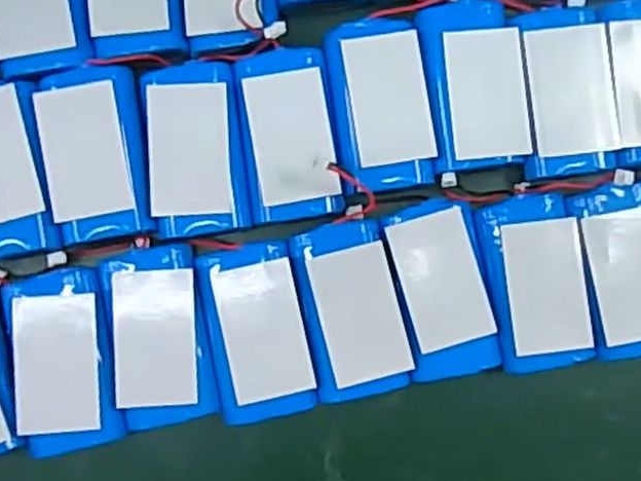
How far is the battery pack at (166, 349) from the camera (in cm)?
29.8
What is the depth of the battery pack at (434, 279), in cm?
30.4
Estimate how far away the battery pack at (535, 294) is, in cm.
30.4
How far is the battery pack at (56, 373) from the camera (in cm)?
29.7
